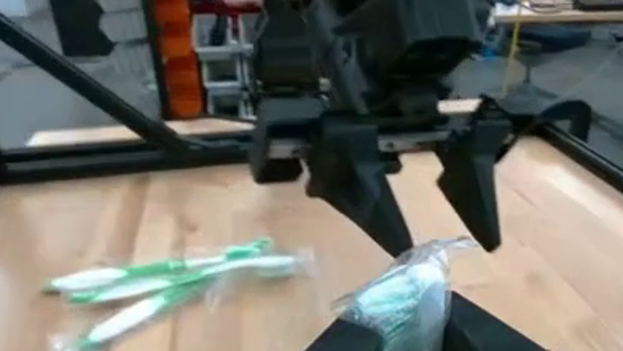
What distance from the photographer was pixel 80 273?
467mm

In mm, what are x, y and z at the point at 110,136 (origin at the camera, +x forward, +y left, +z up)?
(756, 279, 53)

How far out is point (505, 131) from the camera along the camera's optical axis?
0.303 meters

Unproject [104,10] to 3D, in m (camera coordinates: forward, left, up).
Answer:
(2.515, 0.938, 0.748)

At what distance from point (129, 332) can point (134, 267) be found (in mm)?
83

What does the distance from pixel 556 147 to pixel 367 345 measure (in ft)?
2.281

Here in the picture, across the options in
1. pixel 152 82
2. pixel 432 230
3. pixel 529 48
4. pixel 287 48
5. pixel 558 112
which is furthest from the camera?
pixel 529 48

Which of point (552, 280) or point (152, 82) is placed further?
point (152, 82)

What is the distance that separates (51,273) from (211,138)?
28.1 centimetres

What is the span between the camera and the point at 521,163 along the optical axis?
64.4cm

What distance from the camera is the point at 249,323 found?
399mm

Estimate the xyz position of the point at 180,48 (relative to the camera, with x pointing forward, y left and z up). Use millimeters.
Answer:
(2541, 604, 589)

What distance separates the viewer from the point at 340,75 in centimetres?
32.4

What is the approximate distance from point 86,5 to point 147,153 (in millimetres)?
3526

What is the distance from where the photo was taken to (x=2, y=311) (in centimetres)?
42.5

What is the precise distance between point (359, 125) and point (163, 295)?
0.819ft

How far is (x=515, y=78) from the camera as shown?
3.245m

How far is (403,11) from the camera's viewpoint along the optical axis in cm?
27.0

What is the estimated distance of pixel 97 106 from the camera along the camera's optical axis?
0.620 m

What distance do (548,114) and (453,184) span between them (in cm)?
47.7

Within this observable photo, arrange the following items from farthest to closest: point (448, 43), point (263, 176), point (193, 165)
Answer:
point (193, 165)
point (263, 176)
point (448, 43)

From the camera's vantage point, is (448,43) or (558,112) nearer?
(448,43)

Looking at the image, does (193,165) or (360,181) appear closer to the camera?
(360,181)
